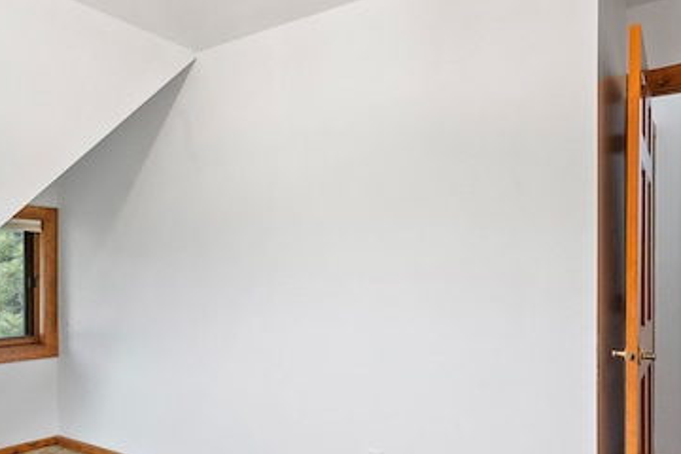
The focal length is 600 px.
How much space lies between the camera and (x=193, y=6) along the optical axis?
279 cm

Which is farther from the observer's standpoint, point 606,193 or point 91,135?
point 91,135

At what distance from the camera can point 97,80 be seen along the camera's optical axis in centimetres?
281

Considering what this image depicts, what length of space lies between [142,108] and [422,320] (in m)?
2.20

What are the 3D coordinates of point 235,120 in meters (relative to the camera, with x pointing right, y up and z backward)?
(-0.53, 0.54, -3.11)

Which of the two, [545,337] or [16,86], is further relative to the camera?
[16,86]

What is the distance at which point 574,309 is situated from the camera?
2.01 meters

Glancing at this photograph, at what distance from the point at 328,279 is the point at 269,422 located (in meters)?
0.80

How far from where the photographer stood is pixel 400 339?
7.99 ft

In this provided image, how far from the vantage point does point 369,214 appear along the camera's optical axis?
8.40 ft

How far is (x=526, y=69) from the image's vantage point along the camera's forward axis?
2.17 meters

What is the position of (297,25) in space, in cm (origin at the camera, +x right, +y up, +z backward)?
(-20, 94, -289)

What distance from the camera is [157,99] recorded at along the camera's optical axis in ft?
11.6

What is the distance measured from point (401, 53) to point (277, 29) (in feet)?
2.50

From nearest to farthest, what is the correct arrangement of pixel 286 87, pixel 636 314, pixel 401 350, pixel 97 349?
pixel 636 314 → pixel 401 350 → pixel 286 87 → pixel 97 349

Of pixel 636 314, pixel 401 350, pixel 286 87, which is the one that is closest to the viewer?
pixel 636 314

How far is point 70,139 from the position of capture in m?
2.72

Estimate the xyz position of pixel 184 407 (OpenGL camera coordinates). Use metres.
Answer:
(-0.85, -0.99, -3.24)

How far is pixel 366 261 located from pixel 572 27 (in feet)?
3.91

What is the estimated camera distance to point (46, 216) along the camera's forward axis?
405cm

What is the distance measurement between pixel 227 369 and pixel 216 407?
224 mm

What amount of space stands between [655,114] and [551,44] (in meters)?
1.65

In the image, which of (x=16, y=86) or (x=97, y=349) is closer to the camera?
(x=16, y=86)
